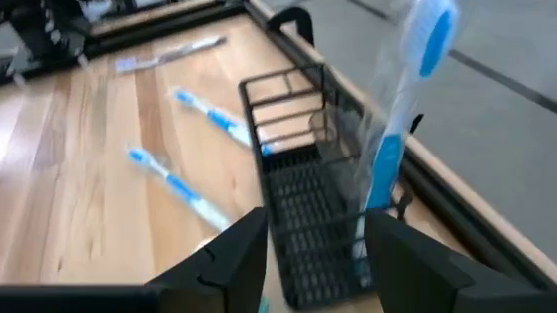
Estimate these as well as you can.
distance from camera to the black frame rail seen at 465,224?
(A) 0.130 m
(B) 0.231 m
(B) 0.231 m

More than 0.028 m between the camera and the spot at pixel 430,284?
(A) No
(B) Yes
(B) Yes

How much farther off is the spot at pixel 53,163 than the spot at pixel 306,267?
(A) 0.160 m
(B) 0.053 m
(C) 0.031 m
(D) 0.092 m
(A) 0.160 m

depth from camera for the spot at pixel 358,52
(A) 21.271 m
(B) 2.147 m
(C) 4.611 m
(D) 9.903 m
(B) 2.147 m

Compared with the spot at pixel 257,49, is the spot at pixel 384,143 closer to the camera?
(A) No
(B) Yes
(B) Yes

